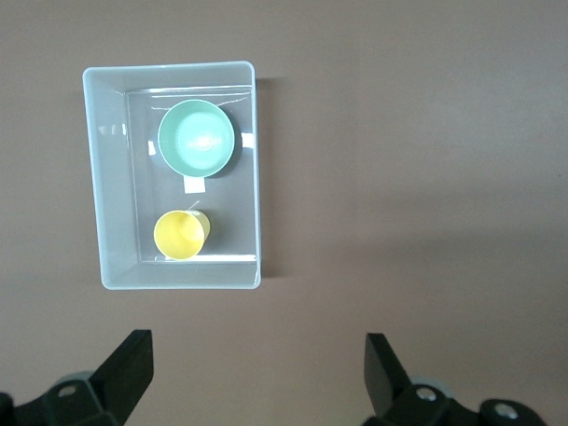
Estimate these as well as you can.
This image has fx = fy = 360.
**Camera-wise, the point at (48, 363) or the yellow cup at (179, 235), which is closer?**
yellow cup at (179, 235)

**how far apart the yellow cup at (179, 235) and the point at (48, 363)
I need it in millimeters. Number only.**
381

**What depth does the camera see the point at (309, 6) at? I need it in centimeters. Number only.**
57.0

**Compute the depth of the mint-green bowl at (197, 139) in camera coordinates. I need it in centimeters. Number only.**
60.3

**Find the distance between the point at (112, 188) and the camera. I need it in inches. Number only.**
22.2

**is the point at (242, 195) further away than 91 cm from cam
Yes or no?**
no

